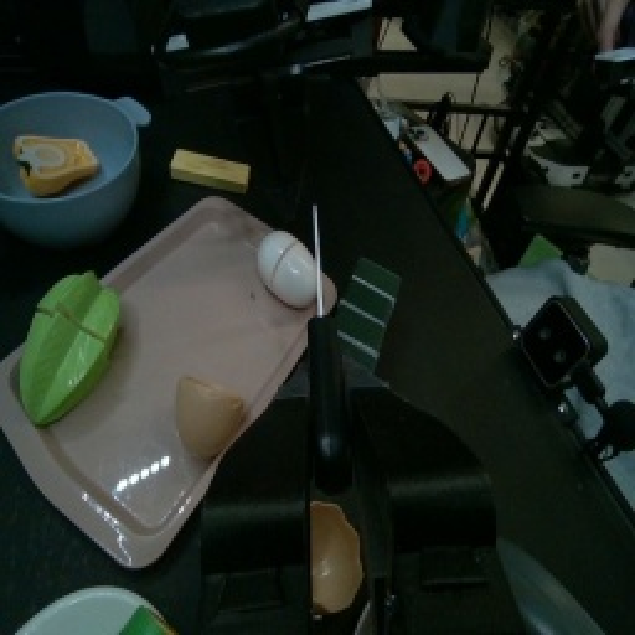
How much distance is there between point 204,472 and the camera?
0.900 ft

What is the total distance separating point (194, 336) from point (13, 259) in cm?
18.1

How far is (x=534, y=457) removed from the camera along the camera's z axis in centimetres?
33.3

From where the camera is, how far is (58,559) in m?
0.236

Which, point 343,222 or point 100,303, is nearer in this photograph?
point 100,303

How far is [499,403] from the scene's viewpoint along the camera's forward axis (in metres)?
0.357

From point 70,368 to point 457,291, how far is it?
0.364 m

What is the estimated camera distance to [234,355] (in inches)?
12.97

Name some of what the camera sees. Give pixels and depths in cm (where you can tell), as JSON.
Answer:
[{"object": "knife", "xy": [323, 336]}, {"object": "pink cutting board", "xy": [150, 487], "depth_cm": 26.4}, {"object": "yellow block", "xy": [214, 169], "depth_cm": 44.8}, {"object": "white egg", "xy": [293, 264], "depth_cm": 34.6}, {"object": "blue bowl", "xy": [75, 217], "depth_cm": 32.8}]

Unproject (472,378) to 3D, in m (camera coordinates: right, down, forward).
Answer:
(0.145, 0.041, 0.366)

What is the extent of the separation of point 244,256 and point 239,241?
0.056 ft

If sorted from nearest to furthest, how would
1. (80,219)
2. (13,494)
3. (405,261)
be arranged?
(13,494) < (80,219) < (405,261)

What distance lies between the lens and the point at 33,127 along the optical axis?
15.17 inches

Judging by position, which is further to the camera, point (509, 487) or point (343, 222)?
point (343, 222)

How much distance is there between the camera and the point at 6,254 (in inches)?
13.88

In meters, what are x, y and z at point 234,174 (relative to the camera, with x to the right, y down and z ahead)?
(-0.098, -0.127, 0.452)

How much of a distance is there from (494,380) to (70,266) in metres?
0.406

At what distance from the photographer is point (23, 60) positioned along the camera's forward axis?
1.727ft
